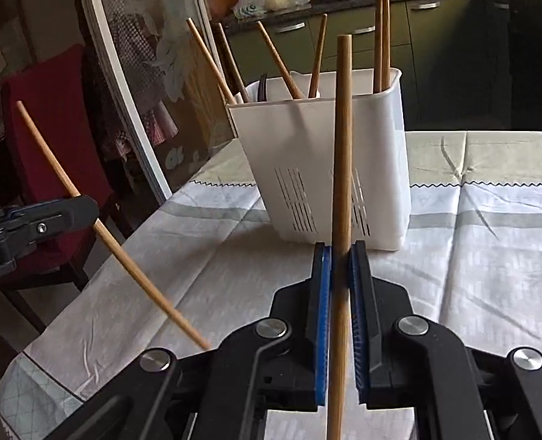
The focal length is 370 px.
camera range gap the surface at (x=220, y=251) over the surface at (x=153, y=337) (inches): 3.0
depth at the surface at (x=94, y=183) (inches): 49.1
depth at the surface at (x=251, y=48) (inches): 64.2
